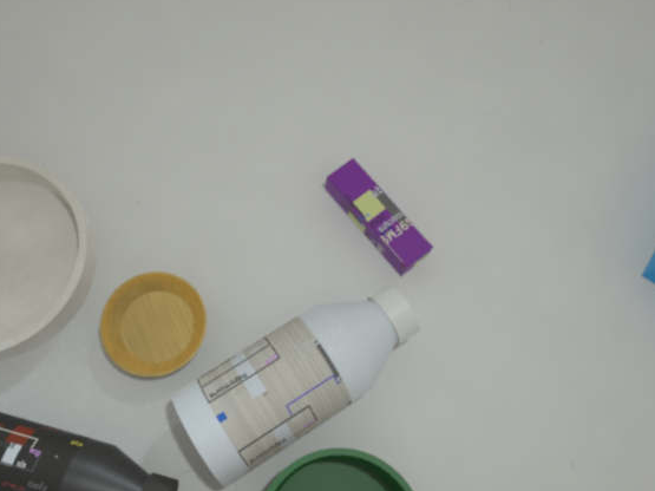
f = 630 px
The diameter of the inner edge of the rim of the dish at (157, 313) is 2 inches.
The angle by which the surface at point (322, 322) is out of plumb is 60 deg.
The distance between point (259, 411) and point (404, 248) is 5 inches.
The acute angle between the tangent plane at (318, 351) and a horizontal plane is 4 deg.
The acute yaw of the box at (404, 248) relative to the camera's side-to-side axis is 51 deg.
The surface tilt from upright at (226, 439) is 69 deg.
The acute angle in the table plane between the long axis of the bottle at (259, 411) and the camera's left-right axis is 33 deg.
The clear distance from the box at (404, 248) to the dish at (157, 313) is 4 inches.
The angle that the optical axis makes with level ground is 71 deg.
